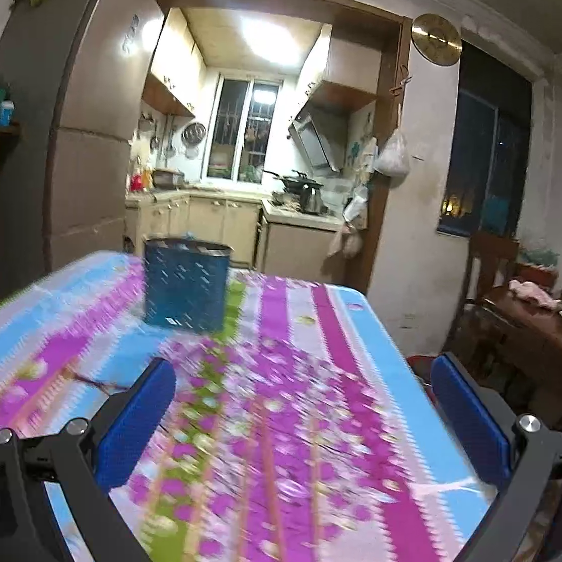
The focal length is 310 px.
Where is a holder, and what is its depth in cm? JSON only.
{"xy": [187, 284], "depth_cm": 46.7}
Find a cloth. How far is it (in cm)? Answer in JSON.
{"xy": [302, 304], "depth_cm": 70.3}
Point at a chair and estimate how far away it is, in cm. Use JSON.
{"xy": [494, 264], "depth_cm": 178.6}
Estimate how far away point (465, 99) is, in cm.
157.0
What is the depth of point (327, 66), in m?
1.598
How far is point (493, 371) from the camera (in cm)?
177.0
